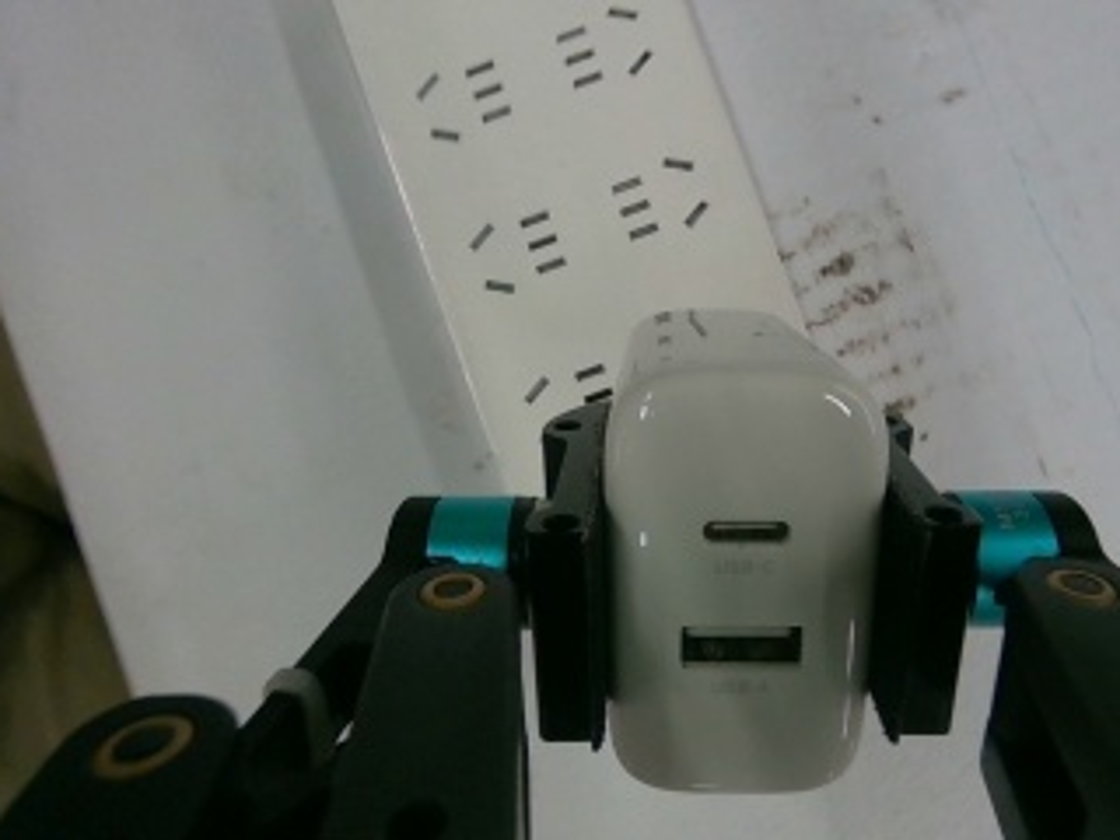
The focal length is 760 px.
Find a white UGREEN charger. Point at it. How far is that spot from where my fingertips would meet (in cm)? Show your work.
Where the fingertips would meet: pixel (699, 477), depth ≈ 11.2 cm
White UGREEN charger: pixel (747, 435), depth ≈ 8.0 cm
Forward = object depth - fingertip depth = 8.0 - 11.2 = -3.2 cm
Right of the fingertips ≈ 0.3 cm
Down from the fingertips ≈ -0.7 cm
Distance = √(forward² + right² + down²) = √((-3.2)² + 0.3² + (-0.7)²) = 3.3 cm
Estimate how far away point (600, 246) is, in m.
0.194
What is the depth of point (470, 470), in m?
0.222
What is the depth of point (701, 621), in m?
0.085
